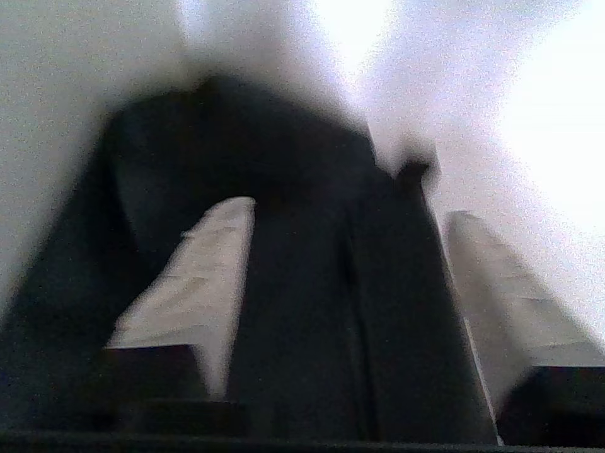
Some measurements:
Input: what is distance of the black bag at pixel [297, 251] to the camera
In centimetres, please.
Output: 28.1 centimetres
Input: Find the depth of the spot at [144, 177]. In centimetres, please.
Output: 28.0 centimetres
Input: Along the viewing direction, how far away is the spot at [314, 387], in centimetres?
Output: 23.4 centimetres
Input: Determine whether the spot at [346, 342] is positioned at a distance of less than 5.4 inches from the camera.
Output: no
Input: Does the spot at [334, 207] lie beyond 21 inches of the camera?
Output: no
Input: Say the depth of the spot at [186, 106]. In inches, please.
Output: 12.2 inches
